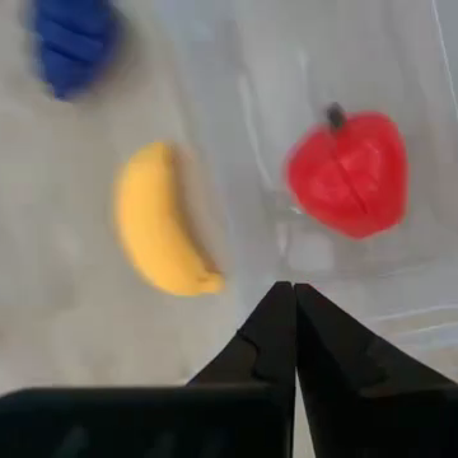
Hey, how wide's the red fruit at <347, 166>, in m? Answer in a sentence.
The width across the red fruit at <347, 166> works out to 0.055 meters.
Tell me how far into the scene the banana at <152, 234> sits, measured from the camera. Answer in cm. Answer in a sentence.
The camera is separated from the banana at <152, 234> by 22.0 centimeters.
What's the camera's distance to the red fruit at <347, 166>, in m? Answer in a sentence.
From where the picture was taken, the red fruit at <347, 166> is about 0.177 meters away.
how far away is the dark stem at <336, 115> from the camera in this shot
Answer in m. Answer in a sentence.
The dark stem at <336, 115> has a depth from the camera of 0.188 meters.
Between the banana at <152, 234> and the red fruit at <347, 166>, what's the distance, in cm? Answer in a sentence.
The vector from the banana at <152, 234> to the red fruit at <347, 166> has a length of 10.9 centimeters.
